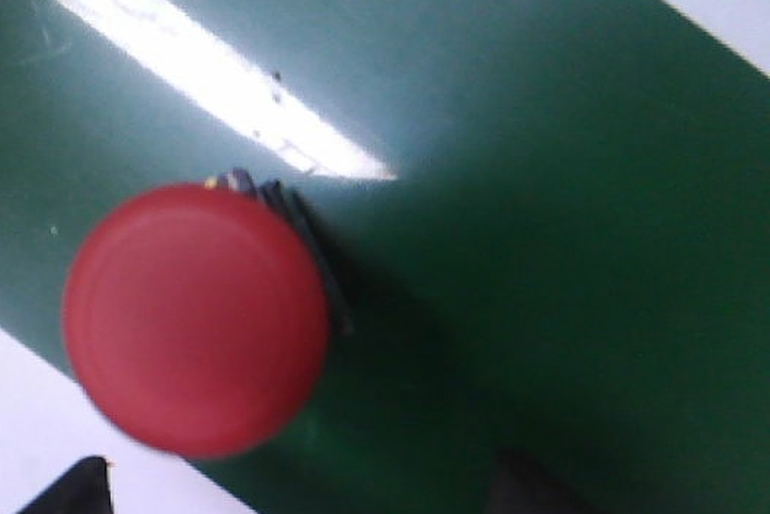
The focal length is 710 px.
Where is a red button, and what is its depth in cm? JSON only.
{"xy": [195, 323], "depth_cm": 10.0}
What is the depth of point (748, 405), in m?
0.168
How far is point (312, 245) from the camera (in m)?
0.172
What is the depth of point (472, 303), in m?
0.171
